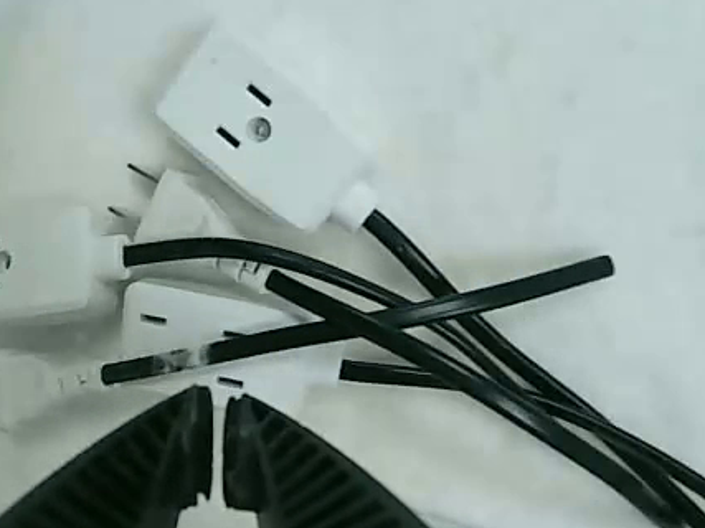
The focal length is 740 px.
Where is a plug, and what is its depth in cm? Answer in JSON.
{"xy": [240, 116], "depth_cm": 16.8}
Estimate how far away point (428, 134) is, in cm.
17.8
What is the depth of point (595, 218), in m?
0.172
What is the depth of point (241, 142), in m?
0.169
